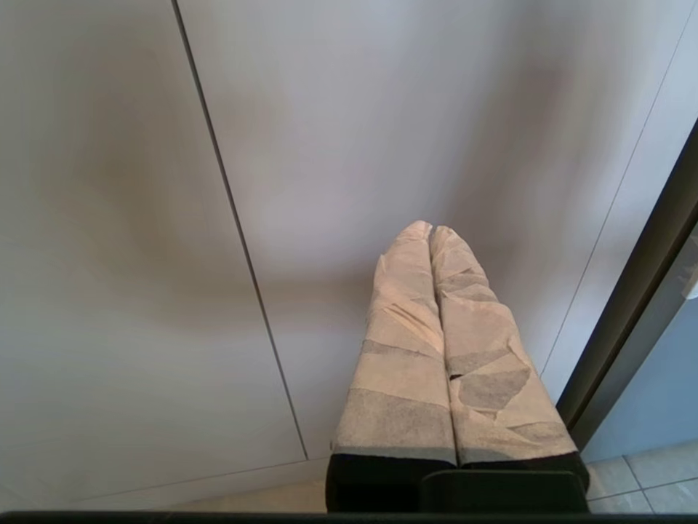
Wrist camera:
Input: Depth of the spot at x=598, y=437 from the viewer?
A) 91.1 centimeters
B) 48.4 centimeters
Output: A
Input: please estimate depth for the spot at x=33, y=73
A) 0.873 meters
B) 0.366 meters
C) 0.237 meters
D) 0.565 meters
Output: B
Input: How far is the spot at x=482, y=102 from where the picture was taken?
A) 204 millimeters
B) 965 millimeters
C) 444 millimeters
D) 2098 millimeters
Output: C
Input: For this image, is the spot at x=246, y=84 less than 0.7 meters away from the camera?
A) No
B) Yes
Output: B
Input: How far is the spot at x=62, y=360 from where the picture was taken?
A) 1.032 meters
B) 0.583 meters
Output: B
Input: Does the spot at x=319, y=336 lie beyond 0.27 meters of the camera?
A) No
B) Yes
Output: B
